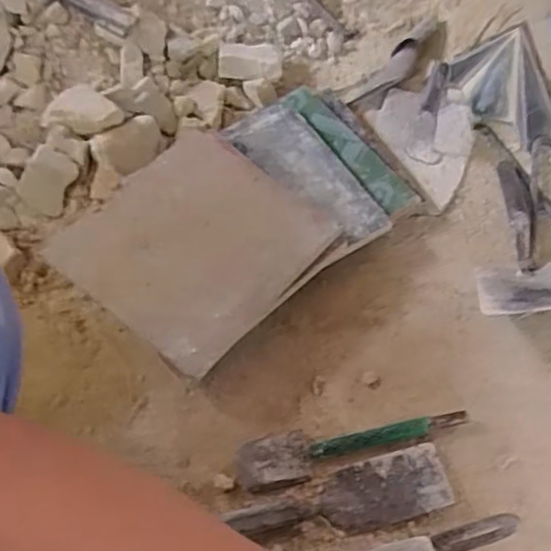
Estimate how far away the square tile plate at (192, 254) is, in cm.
73.4
